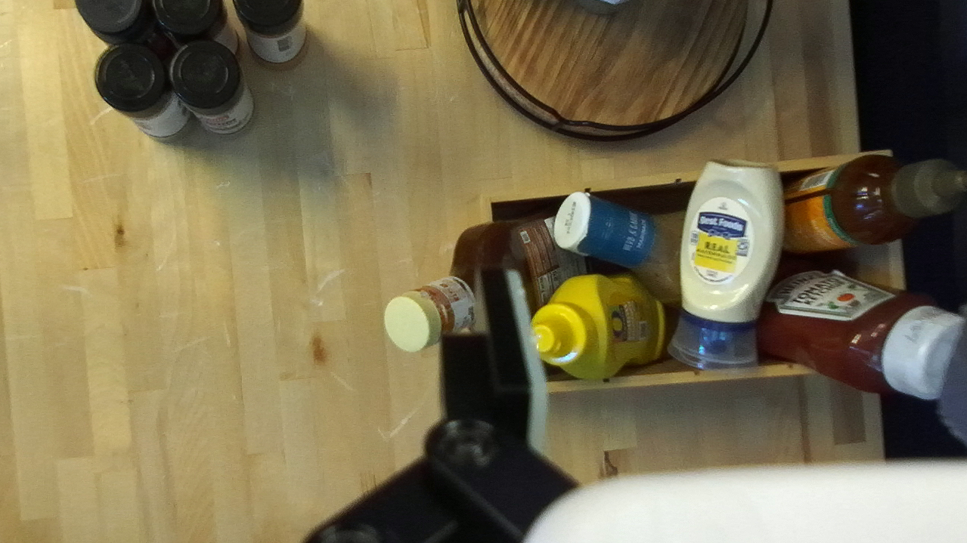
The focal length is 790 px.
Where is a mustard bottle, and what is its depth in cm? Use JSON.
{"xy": [598, 331], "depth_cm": 52.3}
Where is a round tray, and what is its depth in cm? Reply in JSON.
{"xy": [603, 75], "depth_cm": 61.6}
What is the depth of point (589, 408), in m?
0.639
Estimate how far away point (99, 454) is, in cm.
60.1
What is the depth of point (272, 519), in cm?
61.5
